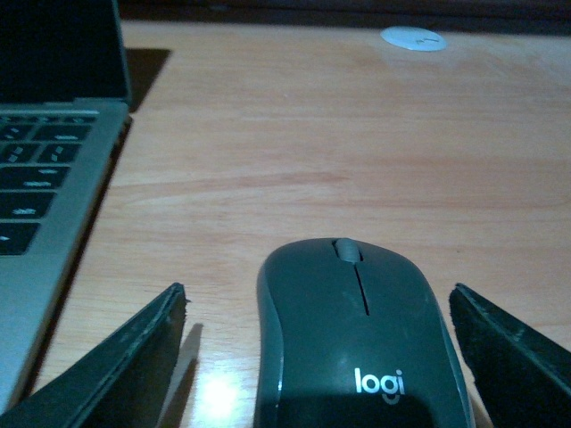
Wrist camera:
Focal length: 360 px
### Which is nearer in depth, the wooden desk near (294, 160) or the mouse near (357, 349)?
mouse

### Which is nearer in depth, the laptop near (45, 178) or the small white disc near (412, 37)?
laptop

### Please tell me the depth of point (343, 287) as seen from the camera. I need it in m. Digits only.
0.106

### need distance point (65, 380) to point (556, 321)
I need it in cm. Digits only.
16.6

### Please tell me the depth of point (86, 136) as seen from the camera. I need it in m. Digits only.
0.192

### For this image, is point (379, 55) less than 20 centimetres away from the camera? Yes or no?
No.

